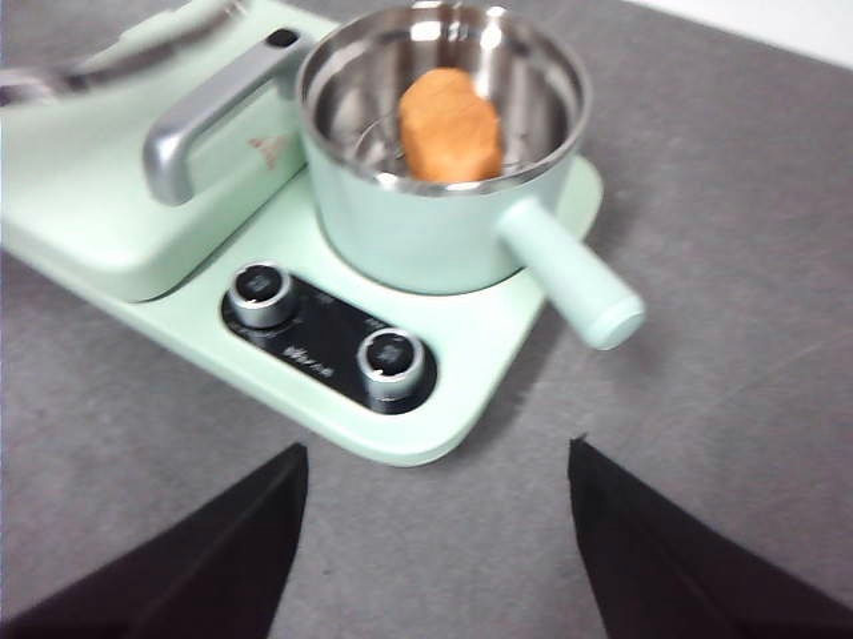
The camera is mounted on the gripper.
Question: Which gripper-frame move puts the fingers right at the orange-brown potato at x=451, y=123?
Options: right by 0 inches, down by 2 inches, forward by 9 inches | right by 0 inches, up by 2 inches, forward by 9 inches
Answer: right by 0 inches, up by 2 inches, forward by 9 inches

